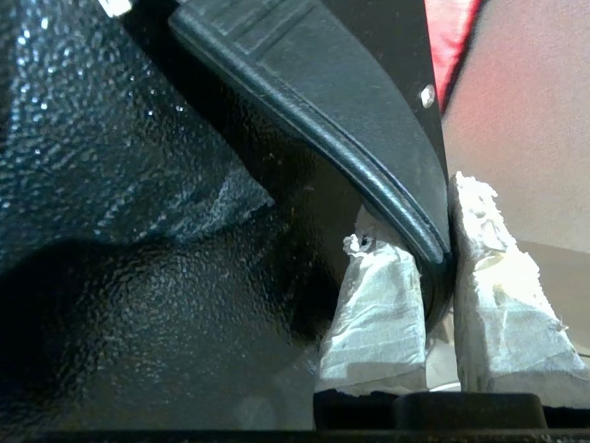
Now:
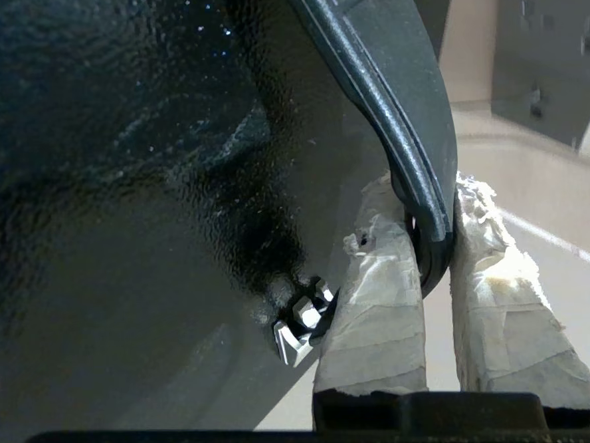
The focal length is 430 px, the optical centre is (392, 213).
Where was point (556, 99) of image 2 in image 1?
out of view
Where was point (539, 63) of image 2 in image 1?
out of view
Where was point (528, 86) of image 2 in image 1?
out of view
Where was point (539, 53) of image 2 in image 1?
out of view
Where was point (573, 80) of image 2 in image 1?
out of view
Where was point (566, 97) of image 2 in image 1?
out of view
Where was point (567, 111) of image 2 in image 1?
out of view
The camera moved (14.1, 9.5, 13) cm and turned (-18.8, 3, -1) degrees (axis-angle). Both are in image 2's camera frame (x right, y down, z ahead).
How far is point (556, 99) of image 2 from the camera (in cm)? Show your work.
Match in image 1: out of view, so can't triangulate
Depth by eye: about 34.6 cm
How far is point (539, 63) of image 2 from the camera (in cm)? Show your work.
Match in image 1: out of view, so can't triangulate
Depth by eye: about 32.5 cm
